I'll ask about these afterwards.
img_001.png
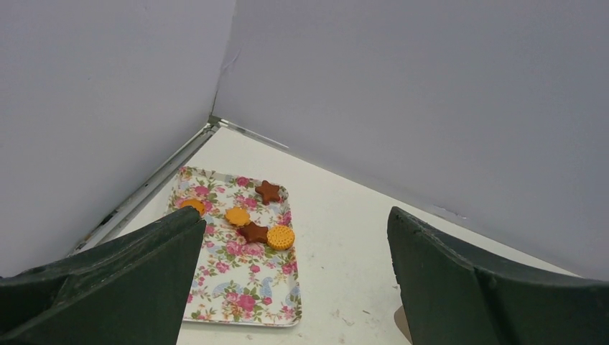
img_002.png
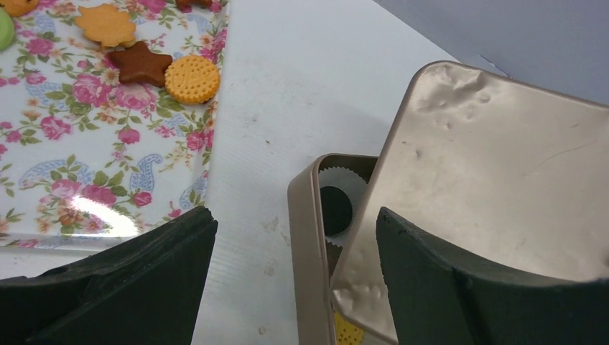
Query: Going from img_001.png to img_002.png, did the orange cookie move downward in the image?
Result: no
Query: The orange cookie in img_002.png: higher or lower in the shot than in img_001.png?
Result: higher
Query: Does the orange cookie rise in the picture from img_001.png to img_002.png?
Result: yes
